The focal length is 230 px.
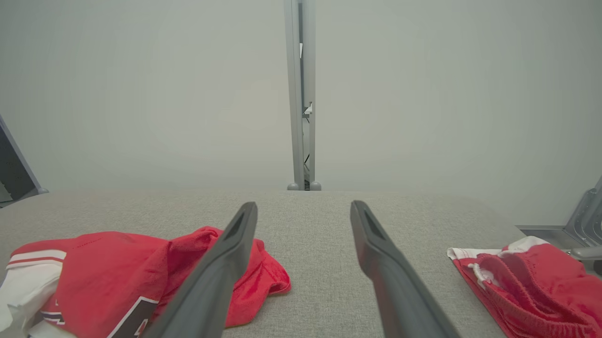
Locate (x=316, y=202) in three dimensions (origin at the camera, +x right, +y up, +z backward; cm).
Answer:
(3.0, -2.6, -44.0)

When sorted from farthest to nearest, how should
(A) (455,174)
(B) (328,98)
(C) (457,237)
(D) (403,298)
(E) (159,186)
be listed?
(E) (159,186) → (A) (455,174) → (B) (328,98) → (C) (457,237) → (D) (403,298)

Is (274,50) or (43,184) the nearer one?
(274,50)

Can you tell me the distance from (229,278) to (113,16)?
851 millimetres

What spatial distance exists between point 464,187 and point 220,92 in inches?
32.48

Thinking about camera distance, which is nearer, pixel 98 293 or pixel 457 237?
pixel 98 293

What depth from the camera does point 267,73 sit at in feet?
2.11

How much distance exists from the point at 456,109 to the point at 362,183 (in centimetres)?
34.3

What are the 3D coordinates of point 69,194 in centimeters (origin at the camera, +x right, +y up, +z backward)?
(-53.8, -1.3, -52.3)

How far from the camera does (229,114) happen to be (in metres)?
0.70

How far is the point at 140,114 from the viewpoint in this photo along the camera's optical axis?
709 millimetres

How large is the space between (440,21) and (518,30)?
0.652ft

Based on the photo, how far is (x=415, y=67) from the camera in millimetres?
611

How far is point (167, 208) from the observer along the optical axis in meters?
0.43

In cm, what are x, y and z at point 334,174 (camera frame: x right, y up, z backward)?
(11.5, 4.8, -78.4)

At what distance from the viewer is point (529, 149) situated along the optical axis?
0.68 meters

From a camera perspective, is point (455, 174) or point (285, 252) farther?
point (455, 174)

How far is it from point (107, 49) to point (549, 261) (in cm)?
102.4

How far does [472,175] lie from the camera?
735 millimetres

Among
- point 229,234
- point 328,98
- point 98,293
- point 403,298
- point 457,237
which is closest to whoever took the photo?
point 403,298

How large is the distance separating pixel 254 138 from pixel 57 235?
50.4cm

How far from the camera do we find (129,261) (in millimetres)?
213

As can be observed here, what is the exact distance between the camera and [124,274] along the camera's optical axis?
20.7cm
